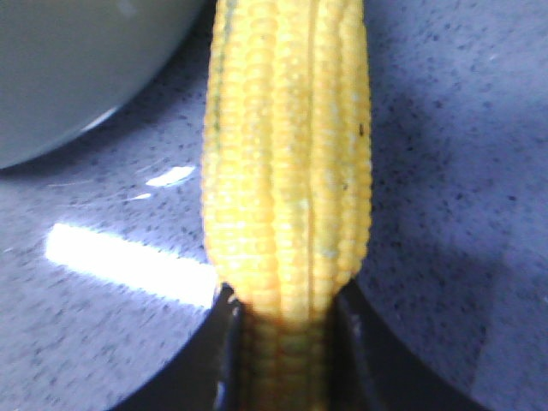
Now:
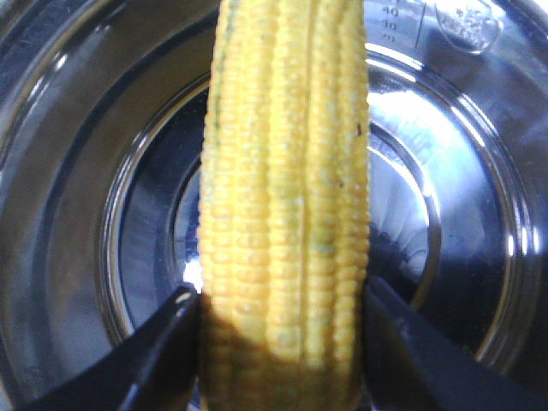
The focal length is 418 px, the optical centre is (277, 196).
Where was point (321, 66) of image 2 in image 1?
moved
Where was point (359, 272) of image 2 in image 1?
moved
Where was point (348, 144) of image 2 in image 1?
moved
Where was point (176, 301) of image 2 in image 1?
on the gripper
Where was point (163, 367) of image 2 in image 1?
on the gripper
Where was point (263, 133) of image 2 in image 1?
moved
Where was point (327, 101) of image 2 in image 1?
moved
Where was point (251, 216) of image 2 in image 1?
moved
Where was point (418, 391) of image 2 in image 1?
on the gripper
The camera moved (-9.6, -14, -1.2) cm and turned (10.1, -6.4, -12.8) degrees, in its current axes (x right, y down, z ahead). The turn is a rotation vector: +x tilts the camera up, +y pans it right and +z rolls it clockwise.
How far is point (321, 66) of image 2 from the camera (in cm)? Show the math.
Same point in image 1: it moved, so can't triangulate
Depth ~ 10.8 cm
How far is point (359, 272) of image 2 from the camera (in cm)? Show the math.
Same point in image 1: it moved, so can't triangulate
Depth ~ 10.6 cm
